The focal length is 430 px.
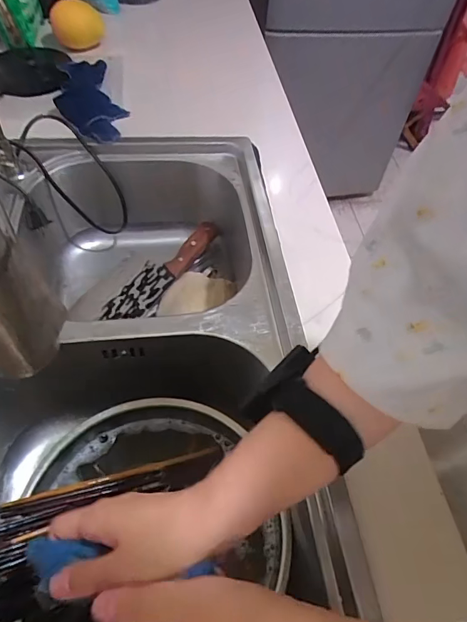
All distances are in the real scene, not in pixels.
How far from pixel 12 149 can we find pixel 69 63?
24.2 centimetres

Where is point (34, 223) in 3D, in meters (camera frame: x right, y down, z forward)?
(-0.273, -0.120, 0.585)

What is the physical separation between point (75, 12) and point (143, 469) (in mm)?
763

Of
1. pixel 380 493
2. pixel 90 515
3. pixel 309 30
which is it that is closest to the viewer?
pixel 90 515

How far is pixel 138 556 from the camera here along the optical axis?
0.256 metres

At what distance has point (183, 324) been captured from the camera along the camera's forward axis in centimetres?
47.3

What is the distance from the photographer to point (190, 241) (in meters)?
0.677

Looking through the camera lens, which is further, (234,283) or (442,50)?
(442,50)

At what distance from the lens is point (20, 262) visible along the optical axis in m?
0.615

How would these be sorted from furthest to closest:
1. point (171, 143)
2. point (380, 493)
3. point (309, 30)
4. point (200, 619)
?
1. point (309, 30)
2. point (171, 143)
3. point (380, 493)
4. point (200, 619)

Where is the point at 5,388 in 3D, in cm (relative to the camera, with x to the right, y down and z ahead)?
(-24.8, 8.4, 46.6)

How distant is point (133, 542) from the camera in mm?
260

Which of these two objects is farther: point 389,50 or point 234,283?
point 389,50

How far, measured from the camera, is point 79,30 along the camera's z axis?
0.782 meters

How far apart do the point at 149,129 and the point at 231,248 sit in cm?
67.3

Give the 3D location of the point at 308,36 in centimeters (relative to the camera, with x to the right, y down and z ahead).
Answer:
(19.9, -72.5, 113.1)

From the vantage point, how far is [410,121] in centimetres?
155.0

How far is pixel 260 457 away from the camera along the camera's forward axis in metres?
0.259

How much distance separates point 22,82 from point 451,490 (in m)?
0.825

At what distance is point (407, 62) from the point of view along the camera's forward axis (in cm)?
127.3

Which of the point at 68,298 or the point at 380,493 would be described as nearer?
the point at 380,493

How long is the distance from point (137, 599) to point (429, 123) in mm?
1985

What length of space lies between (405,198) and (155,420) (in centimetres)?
37.4
